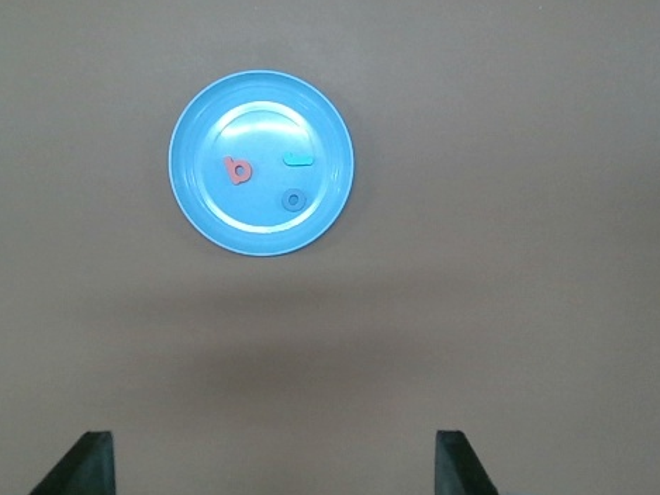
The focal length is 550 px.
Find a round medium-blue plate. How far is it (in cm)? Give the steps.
Pixel: (261, 163)
Endpoints: (195, 97), (327, 229)
Size in pixels = sqrt((327 - 195)^2 + (229 - 97)^2) = 187 px
True size ≈ 19.9 cm
Depth = focal length * true size / size in pixels = 550 * 19.9 / 187 = 58.5 cm
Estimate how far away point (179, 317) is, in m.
0.625
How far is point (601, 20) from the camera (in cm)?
59.8
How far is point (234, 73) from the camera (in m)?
0.573
